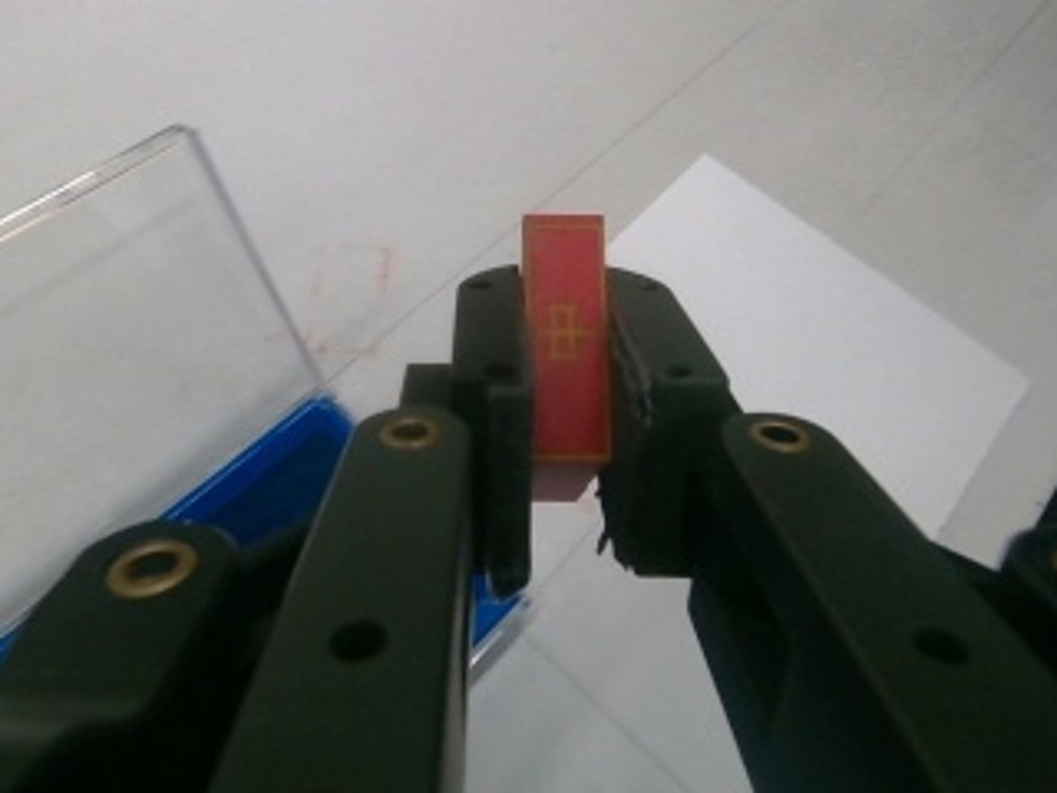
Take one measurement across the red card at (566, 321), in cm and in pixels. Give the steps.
True span ≈ 4.4 cm
Endpoints: (566, 216), (566, 500)
Span in the image = 500 - 216 = 284 px
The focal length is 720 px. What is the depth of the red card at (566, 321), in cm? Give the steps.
Distance = focal length * true span / span in the image = 720 * 4.4 / 284 = 11.2 cm
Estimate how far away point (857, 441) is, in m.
0.240
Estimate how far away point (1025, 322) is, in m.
0.272
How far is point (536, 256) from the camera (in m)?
0.107
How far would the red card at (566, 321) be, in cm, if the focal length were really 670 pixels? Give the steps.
Distance = focal length * true span / span in the image = 670 * 4.4 / 284 = 10.4 cm
